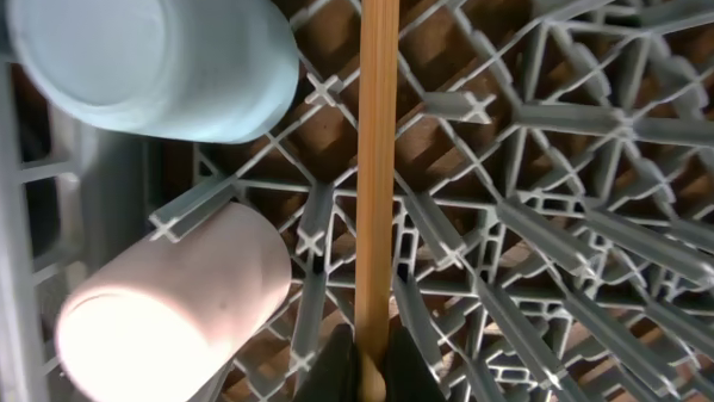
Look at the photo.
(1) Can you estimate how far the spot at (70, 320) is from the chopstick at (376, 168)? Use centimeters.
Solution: About 12.9 centimeters.
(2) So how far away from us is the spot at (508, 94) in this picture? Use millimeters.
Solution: About 204 millimeters.
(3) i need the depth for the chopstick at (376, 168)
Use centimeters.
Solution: About 7.5 centimeters.
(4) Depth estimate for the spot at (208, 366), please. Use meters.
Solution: About 0.144 meters.
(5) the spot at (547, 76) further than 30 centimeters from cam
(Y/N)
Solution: N.
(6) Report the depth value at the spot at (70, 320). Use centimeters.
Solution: About 13.5 centimeters.
